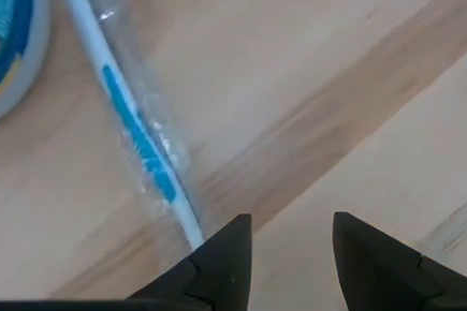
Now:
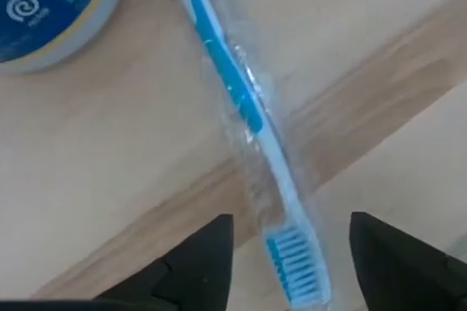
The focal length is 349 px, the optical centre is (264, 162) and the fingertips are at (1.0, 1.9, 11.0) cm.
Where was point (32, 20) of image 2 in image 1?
out of view
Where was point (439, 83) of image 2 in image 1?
[337, 148]
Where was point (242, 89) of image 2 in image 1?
[155, 162]
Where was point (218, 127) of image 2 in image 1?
[133, 197]
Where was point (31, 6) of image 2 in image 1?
out of view
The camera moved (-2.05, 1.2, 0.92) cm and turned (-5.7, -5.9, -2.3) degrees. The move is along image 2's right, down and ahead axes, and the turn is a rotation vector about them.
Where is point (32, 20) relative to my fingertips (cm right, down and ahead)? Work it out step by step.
Same point in image 1: out of view, so can't triangulate
Depth by eye ≈ 12.1 cm
Right of the camera ≈ -8.2 cm
Down from the camera ≈ -5.0 cm
Offset = (right, down, depth) - fingertips = (-8.2, -5.0, 12.1) - (1.0, 1.9, 11.0) = (-9.2, -6.9, 1.1) cm
Is that point where the fingertips would close? no
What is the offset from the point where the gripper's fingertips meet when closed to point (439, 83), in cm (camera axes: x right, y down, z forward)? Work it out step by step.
Same point in image 1: (337, 148)
Lens distortion: small
Without the rotation = (337, 148) rotated by (5.7, 5.9, 2.3) degrees = (378, 116)
Parallax in x = 378 - 439 = -61 px
Pixels from centre = 378 - 264 = 114 px
Depth = (focal length * move right - pixels from centre * move ahead) / parallax = (349 * (-2.05) - 114 * 0.92) / (-61) = (-715.45 - 104.88) / (-61) = -820.33 / (-61) = 13.4 cm
Right of the camera = (x - centre x) * depth / focal length = (439 - 264) * 13.4 / 349 = 6.7 cm
Down from the camera = (y - centre y) * depth / focal length = (83 - 162) * 13.4 / 349 = -3.0 cm
Offset = (right, down, depth) - fingertips = (6.7, -3.0, 13.4) - (1.0, 1.9, 11.0) = (5.7, -4.9, 2.4) cm
Is that point where the fingertips would close? no
